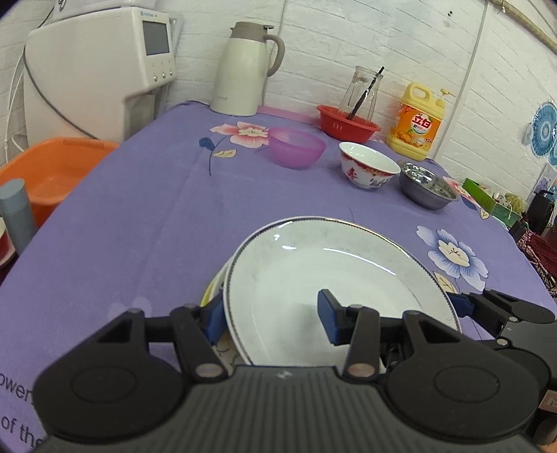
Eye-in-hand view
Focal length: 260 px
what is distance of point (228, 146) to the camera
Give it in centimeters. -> 42.5 centimeters
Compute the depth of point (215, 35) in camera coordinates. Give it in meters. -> 0.572 meters
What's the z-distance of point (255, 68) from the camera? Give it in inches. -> 21.6 inches
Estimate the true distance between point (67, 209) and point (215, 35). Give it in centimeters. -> 65.7 centimeters
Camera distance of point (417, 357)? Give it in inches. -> 2.4 inches
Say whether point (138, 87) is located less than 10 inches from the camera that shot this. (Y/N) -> N
